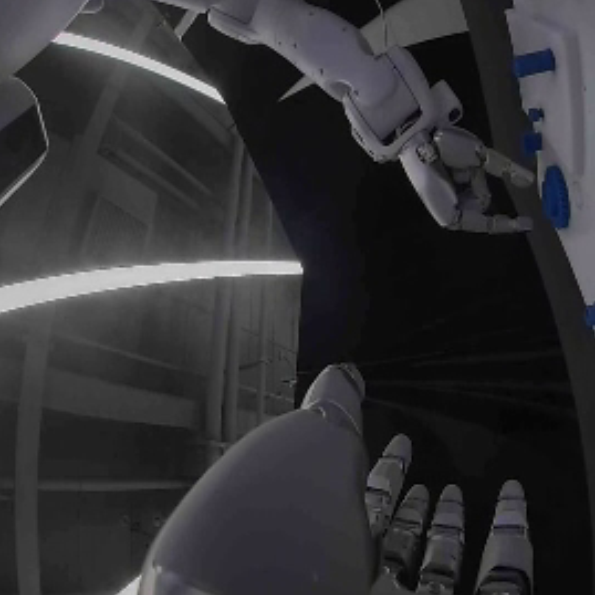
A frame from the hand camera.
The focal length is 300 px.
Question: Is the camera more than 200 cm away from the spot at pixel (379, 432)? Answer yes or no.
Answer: no

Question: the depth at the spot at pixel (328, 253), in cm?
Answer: 169.6 cm

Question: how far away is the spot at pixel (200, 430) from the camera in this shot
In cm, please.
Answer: 205.8 cm

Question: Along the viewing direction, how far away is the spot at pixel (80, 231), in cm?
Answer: 202.9 cm

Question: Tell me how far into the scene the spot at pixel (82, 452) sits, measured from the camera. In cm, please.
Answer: 193.6 cm

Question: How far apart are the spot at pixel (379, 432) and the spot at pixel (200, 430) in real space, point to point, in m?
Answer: 1.495 m

